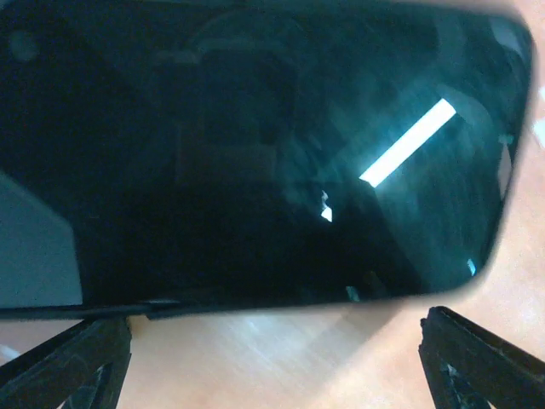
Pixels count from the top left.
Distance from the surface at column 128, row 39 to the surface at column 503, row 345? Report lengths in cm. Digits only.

10.7

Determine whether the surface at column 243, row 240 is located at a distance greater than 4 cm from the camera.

yep

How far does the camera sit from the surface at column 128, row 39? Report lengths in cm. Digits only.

7.8

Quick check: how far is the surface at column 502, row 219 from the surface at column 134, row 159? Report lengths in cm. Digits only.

10.9

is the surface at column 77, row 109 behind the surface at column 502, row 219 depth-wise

nope

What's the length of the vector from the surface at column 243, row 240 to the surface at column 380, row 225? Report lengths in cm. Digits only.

4.0

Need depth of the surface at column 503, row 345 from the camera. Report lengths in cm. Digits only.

6.9

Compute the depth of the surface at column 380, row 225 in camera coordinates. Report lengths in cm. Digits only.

9.7

